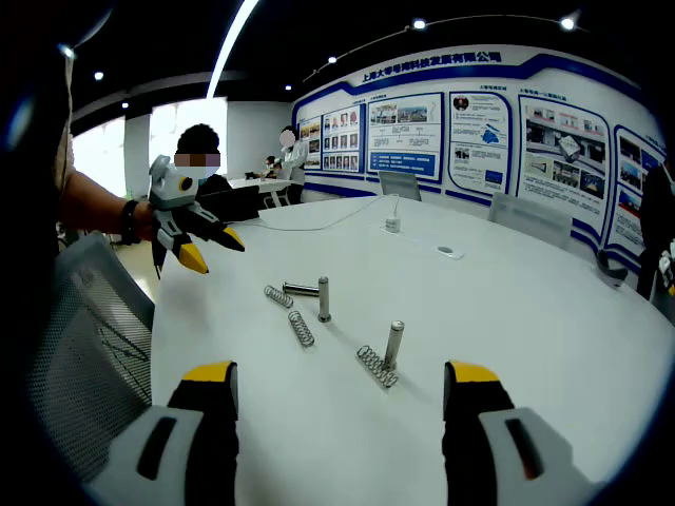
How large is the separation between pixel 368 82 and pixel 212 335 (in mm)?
3404

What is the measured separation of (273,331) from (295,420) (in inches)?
4.70

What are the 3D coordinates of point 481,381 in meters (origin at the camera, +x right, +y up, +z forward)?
(0.067, -0.057, 0.079)

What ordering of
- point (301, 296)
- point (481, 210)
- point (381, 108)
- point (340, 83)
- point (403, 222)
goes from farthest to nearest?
1. point (340, 83)
2. point (381, 108)
3. point (481, 210)
4. point (403, 222)
5. point (301, 296)

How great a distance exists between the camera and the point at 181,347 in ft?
0.660

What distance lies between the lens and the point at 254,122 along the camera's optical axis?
12.326ft

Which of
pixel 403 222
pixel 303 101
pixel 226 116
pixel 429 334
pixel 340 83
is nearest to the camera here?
pixel 429 334

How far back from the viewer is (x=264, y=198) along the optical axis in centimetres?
228.2

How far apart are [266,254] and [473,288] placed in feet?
1.352

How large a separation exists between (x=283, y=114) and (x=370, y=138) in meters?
2.671

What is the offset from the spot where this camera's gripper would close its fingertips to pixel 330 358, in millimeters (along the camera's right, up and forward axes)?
(-15, -40, 88)

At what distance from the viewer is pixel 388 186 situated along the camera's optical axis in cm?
163.8

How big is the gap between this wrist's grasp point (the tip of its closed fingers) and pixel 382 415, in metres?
0.079

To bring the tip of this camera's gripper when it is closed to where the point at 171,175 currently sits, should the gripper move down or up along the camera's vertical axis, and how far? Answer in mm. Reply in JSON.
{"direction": "up", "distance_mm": 180}

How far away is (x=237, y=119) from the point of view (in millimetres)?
3512

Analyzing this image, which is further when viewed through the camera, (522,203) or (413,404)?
(522,203)

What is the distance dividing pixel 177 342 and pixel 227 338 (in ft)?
0.233

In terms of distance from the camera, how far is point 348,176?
3274mm

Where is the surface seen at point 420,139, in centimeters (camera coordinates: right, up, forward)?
(88.1, 135.3, 211.5)

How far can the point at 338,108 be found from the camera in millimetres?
3005

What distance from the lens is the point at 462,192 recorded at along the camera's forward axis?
6.337 feet

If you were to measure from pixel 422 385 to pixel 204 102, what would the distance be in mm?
5052

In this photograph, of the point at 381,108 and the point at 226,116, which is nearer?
the point at 381,108

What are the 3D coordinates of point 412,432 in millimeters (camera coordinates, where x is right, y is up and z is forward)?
(58, -139, 133)

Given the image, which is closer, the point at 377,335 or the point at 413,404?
the point at 413,404

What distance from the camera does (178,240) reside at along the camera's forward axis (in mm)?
224

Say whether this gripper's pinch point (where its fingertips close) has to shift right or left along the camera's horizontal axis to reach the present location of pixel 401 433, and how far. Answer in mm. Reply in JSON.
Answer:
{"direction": "right", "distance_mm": 44}
